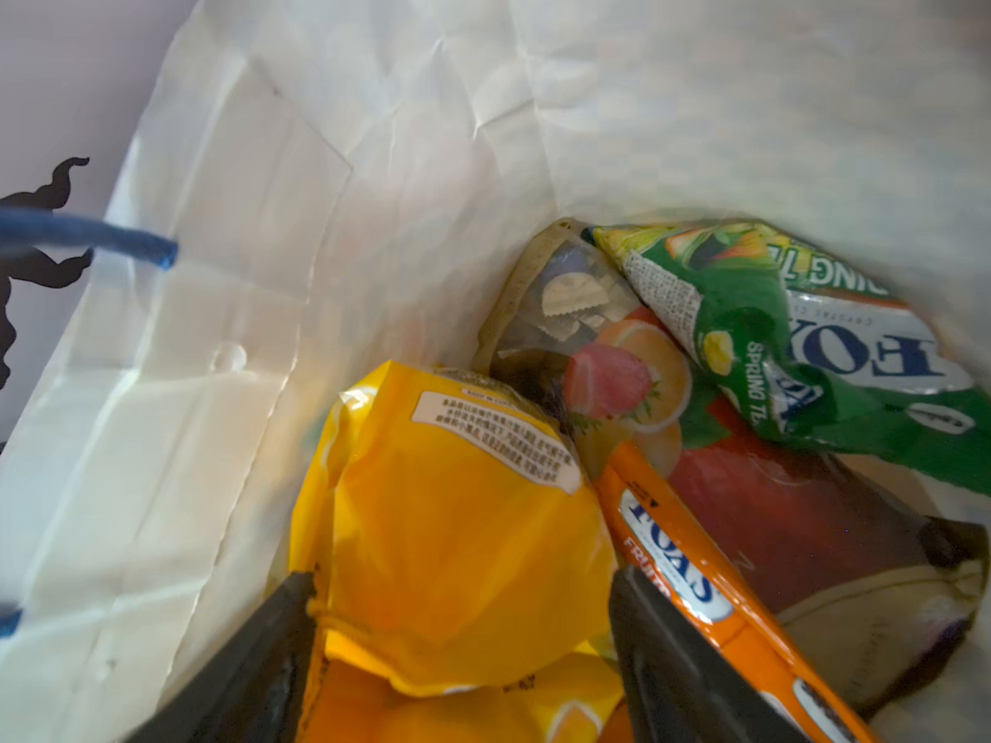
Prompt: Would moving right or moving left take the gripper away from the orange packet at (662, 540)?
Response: left

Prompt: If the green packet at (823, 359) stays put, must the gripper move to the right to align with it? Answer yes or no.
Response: yes

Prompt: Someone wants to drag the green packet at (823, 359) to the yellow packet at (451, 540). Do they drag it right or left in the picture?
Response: left

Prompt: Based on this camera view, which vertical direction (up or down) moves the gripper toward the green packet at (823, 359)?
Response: up

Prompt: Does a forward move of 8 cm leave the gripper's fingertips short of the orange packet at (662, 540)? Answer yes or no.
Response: no

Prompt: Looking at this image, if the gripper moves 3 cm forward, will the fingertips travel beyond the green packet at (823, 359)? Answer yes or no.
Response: no

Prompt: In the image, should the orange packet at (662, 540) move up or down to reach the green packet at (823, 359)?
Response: up

